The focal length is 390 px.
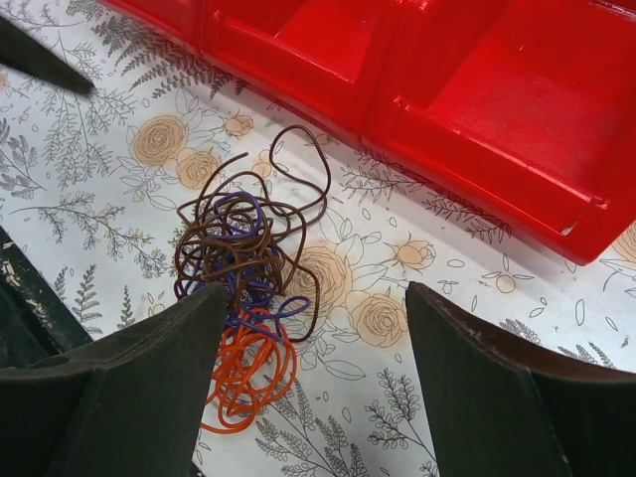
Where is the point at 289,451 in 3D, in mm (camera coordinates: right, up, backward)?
(-14, -100, -186)

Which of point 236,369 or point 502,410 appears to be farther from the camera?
point 236,369

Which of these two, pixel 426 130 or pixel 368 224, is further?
pixel 368 224

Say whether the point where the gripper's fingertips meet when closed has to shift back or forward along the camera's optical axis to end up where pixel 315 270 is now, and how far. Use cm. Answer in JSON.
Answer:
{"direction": "forward", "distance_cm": 6.4}

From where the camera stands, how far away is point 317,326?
20.4 cm

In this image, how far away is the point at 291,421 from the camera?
191mm

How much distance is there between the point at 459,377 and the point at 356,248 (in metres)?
0.12

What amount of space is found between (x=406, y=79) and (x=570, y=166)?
0.10m

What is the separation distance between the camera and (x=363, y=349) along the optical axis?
196mm

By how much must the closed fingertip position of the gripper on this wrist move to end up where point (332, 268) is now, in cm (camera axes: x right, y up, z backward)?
(0.9, 0.5, -6.3)

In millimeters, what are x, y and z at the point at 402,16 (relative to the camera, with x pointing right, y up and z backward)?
(36, 96, -165)

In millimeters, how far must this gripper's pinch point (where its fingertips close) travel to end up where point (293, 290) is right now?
64

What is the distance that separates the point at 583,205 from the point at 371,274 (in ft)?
0.33

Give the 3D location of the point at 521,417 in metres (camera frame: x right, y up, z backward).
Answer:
(0.034, -0.030, -0.066)

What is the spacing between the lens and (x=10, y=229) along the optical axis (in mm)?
261

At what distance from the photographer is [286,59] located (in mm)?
210

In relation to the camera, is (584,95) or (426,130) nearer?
(426,130)

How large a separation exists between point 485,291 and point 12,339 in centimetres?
27.8

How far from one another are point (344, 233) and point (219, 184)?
0.09 m

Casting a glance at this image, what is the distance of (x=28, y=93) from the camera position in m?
0.30

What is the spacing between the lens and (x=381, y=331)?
197mm

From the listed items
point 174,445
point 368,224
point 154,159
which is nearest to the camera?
point 174,445

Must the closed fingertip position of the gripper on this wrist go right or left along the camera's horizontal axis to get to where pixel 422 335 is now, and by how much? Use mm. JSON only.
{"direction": "right", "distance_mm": 35}

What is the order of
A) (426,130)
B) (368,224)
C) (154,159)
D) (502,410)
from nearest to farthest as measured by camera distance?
(502,410) → (426,130) → (368,224) → (154,159)

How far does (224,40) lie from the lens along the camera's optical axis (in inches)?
8.93

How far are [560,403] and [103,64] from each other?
0.35m

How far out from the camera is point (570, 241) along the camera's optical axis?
0.537ft
